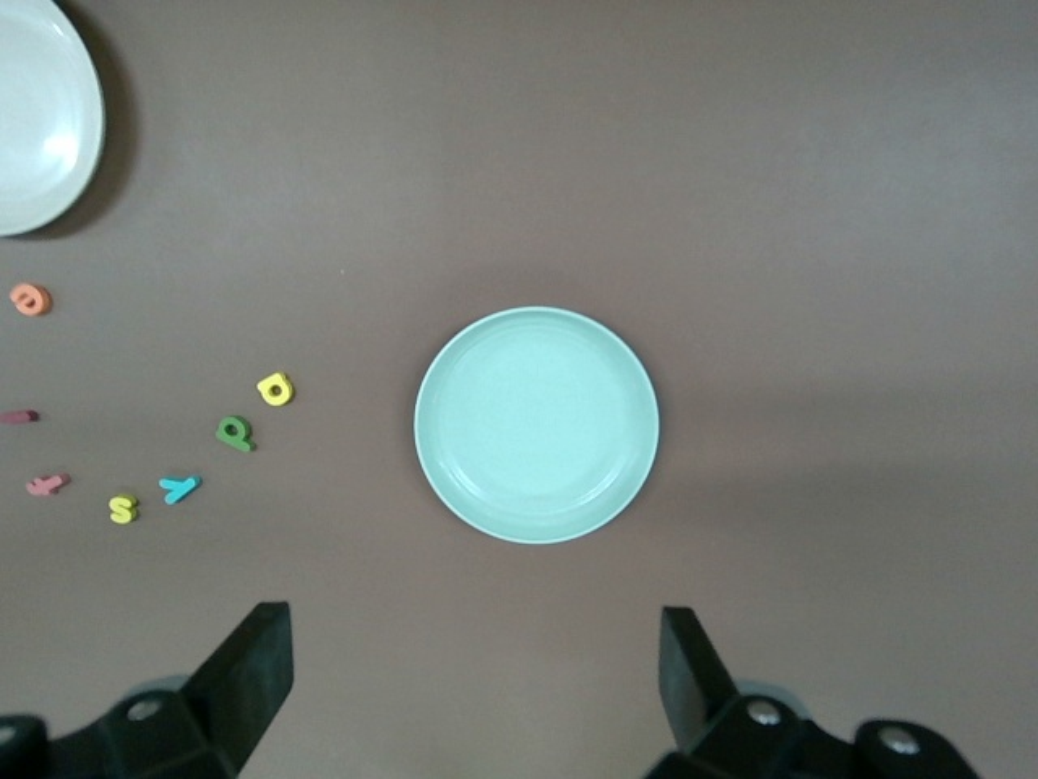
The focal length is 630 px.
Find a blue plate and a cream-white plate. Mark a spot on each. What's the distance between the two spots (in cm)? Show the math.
Blue plate: pixel (536, 409), depth ≈ 53.0 cm
Cream-white plate: pixel (52, 104), depth ≈ 49.6 cm
Difference in the image plane ≈ 45.7 cm
Depth difference = 53.0 − 49.6 = 3.4 cm
Distance = √(difference in the image plane² + depth difference²) = √(45.7² + 3.4²) = 45.8 cm
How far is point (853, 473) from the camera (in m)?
0.53
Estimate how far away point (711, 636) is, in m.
0.57
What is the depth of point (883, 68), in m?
0.47
